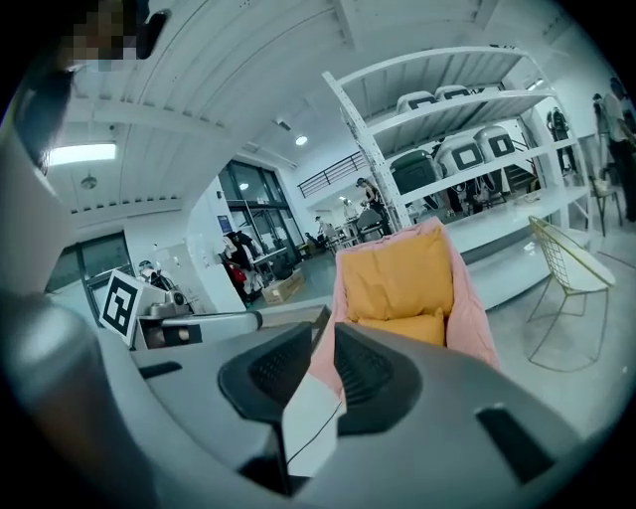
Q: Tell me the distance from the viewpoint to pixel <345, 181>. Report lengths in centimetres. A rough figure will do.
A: ~553 centimetres
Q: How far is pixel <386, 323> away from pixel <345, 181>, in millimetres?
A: ~5816 millimetres
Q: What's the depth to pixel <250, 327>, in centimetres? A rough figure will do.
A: ~13 centimetres
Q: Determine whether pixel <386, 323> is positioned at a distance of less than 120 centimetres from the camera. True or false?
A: true
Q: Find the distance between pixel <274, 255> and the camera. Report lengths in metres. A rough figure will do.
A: ~2.71 metres
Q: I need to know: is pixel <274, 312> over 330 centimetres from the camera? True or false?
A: false
